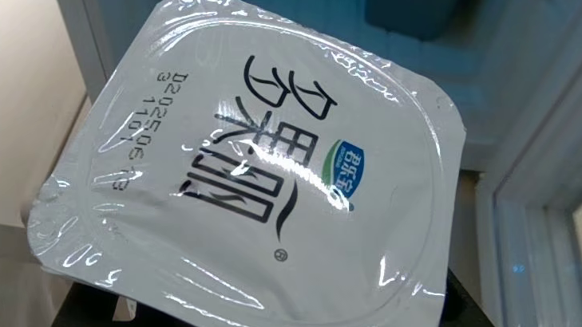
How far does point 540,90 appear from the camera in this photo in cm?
36.9

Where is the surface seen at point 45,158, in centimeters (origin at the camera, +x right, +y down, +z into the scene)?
(-23.9, -0.6, 47.5)

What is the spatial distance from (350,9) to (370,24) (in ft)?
0.10

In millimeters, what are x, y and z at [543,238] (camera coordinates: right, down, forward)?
(169, 52, 382)

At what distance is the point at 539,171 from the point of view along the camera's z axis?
37.7 centimetres

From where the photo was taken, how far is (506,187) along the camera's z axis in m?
0.41

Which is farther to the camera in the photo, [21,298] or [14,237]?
[21,298]

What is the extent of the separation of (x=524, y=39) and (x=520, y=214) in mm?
127

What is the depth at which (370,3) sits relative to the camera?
0.52 m

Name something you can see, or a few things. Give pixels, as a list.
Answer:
- cup [254, 191]

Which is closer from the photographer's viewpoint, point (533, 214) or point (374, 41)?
point (533, 214)

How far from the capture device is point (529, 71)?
40.0cm

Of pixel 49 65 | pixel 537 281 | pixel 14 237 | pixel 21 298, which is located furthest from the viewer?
pixel 21 298

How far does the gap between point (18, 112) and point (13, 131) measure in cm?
2.7

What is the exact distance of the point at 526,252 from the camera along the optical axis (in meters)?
0.38

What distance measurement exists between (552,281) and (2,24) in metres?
0.62

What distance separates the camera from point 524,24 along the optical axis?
40.9cm

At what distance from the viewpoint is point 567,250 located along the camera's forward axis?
37.5 centimetres
